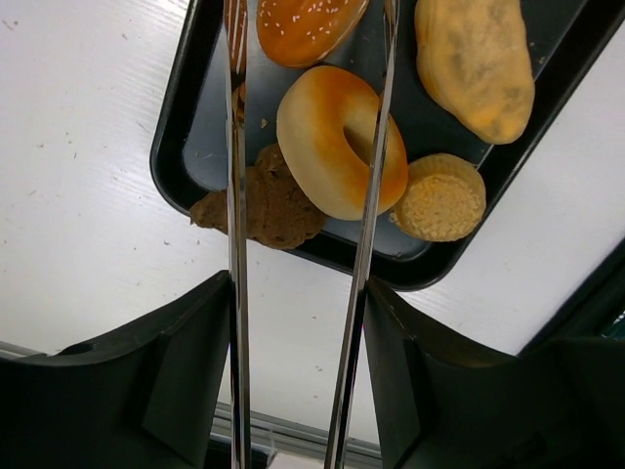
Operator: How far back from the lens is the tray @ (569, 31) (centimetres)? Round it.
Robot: 25 cm.
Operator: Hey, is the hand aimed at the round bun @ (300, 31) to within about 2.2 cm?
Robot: Nope.
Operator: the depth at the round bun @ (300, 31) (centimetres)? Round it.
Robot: 21 cm.
